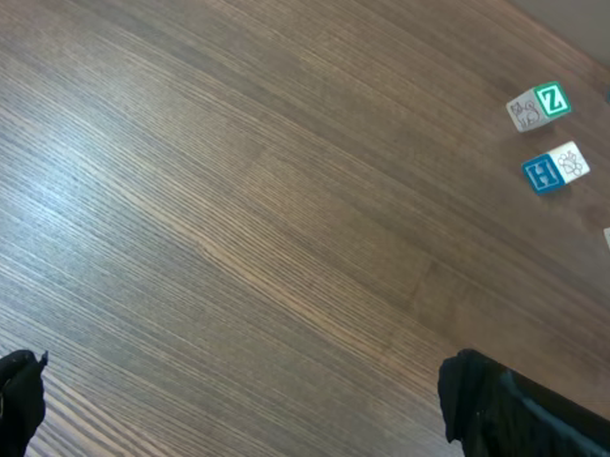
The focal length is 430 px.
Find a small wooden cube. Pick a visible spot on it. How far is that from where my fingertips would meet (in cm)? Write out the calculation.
Where the fingertips would meet: at (244, 372), depth ≈ 9.5 cm
Small wooden cube: at (541, 105), depth ≈ 36.4 cm
Ahead = object depth − fingertip depth = 36.4 − 9.5 = 26.9 cm
Right of the fingertips ≈ 25.5 cm
Down from the fingertips ≈ -13.6 cm
Straight-line distance = √(ahead² + right² + down²) = √(26.9² + 25.5² + (-13.6)²) = 39.5 cm
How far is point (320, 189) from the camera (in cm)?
34.0
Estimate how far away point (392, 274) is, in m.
0.334
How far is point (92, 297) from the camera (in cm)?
29.1
